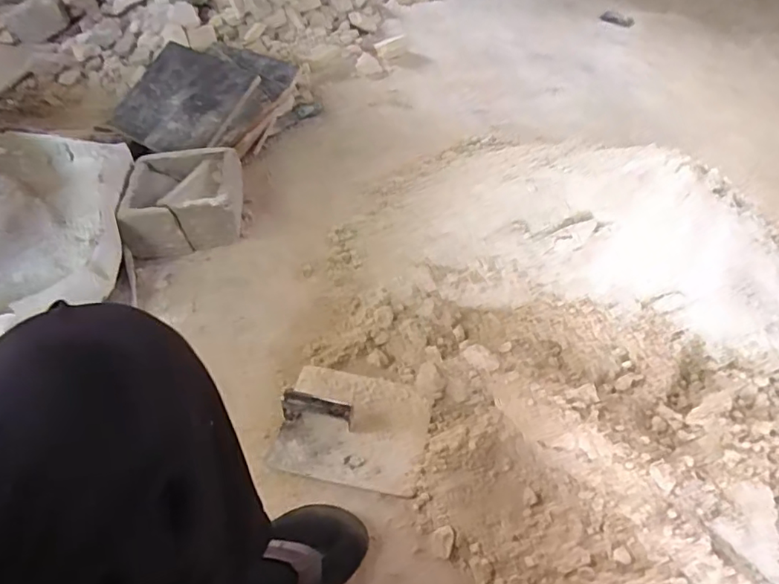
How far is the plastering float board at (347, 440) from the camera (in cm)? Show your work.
Opposite edges: (281, 405), (427, 437)
Real span ≈ 20.9 cm
Span in the image = √((427 − 281)² + (437 − 405)²) = 149 px
Focal length ≈ 560 px
Depth = focal length × real span ÷ span in the image = 560 × 20.9 ÷ 149 = 78.6 cm
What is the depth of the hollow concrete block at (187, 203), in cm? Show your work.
Opposite edges: (118, 206), (243, 206)
Real span ≈ 24.1 cm
Span in the image = 243 − 118 = 125 px
Depth = focal length × real span ÷ span in the image = 560 × 24.1 ÷ 125 = 108.0 cm
